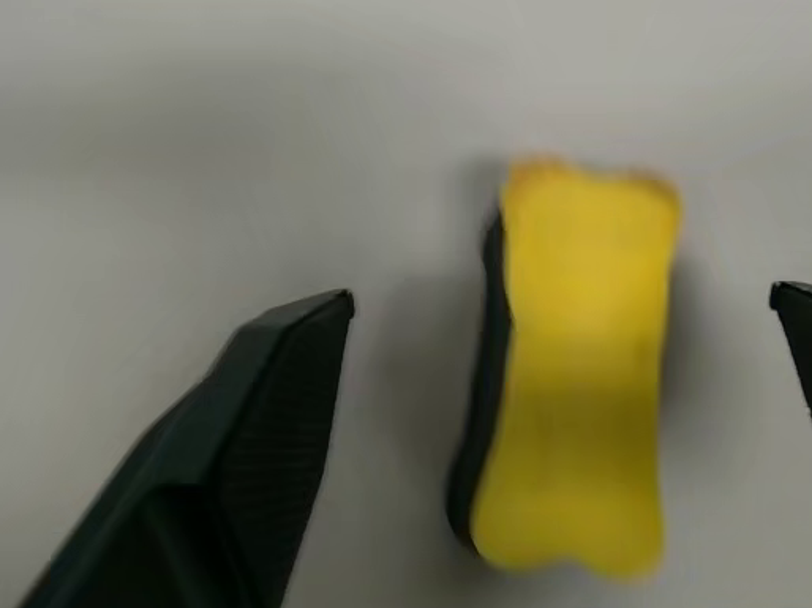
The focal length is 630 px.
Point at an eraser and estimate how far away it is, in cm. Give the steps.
Location: (572, 367)
Edges: (551, 562), (581, 167)
Apparent size = √((581 - 551)² + (562 - 167)²) = 396 px
Physical size ≈ 7.7 cm
Depth = focal length × physical size / apparent size = 630 × 7.7 / 396 = 12.2 cm
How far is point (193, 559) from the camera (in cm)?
6.0
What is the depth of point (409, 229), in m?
0.138
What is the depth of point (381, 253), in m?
0.135
